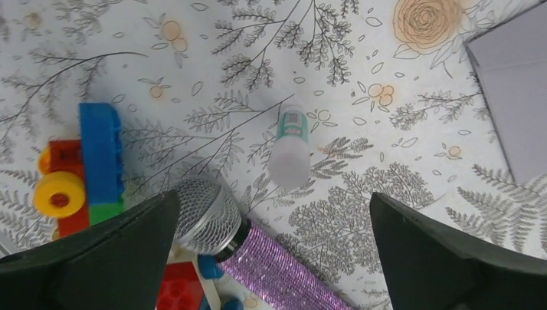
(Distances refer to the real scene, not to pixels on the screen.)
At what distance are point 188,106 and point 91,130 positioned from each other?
0.062 m

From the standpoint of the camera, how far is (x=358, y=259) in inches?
10.63

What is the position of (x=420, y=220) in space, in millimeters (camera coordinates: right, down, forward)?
(48, 21, 107)

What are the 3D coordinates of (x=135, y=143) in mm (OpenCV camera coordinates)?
(-102, -8, 244)

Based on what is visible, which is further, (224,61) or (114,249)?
(224,61)

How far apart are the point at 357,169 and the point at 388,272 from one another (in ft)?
0.391

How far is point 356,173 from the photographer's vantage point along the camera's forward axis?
9.41 inches

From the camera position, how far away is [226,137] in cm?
23.6

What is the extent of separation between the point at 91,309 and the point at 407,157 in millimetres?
208

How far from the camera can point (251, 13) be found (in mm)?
202

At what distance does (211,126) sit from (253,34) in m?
0.070

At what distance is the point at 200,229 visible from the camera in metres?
0.211

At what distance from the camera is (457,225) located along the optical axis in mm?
249

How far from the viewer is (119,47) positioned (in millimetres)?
217

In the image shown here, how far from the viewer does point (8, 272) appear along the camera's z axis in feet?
0.189

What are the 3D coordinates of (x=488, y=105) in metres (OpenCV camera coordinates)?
(0.139, -0.032, 0.211)

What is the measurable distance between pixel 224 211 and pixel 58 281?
152 millimetres

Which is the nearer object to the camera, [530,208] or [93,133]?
[93,133]

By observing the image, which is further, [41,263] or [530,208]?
[530,208]

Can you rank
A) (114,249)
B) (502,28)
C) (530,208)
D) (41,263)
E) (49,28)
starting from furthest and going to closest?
(530,208) → (49,28) → (502,28) → (114,249) → (41,263)

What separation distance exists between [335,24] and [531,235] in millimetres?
219

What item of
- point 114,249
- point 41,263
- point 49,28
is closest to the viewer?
point 41,263

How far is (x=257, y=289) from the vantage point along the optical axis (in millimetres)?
237
